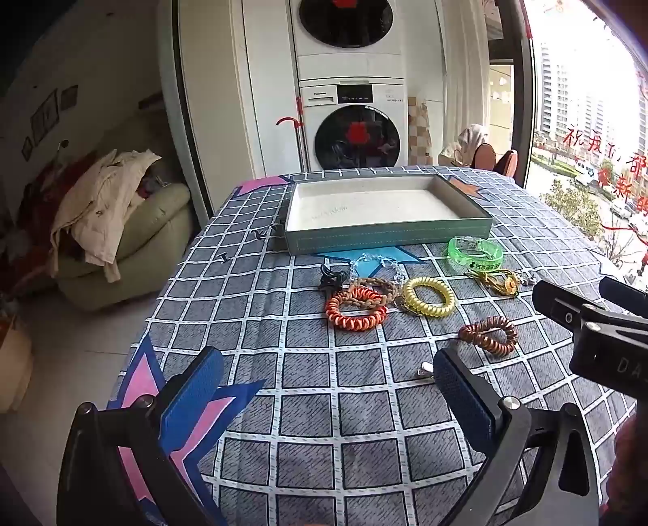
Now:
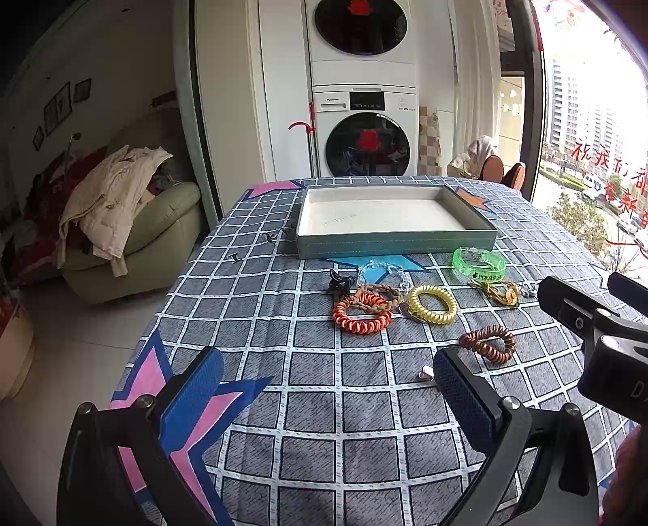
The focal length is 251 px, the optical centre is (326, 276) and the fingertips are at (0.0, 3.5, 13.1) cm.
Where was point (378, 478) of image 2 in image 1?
[379, 482]
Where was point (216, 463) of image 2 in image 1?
[212, 472]
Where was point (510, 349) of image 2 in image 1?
[512, 340]
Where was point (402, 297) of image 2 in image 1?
[397, 290]
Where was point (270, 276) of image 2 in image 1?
[260, 274]
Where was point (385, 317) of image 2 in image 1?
[380, 312]
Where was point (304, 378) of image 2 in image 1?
[298, 380]
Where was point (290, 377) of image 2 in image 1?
[284, 379]
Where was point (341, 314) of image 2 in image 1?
[334, 311]
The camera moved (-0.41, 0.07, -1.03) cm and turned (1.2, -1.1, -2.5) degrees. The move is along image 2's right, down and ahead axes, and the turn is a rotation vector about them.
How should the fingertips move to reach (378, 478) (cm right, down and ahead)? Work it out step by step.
Match in image 1: (379, 482)
Lens distortion: too large to triangulate
Depth by eye: about 12.3 cm
Right of the camera: about 3.4 cm
Down from the camera: about 13.3 cm
Offset = (right, down, depth) - fingertips = (3.4, 13.3, 12.3) - (0.0, 3.5, 13.1) = (3.4, 9.8, -0.8) cm
Between the fingers? no
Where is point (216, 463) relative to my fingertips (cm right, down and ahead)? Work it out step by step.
Match in image 1: (212, 472)
Lens distortion: too large to triangulate
Depth by eye: about 13.1 cm
Right of the camera: about -8.0 cm
Down from the camera: about 13.6 cm
Offset = (right, down, depth) - fingertips = (-8.0, 13.6, 13.1) - (0.0, 3.5, 13.1) = (-8.0, 10.1, 0.0) cm
Between the fingers? no
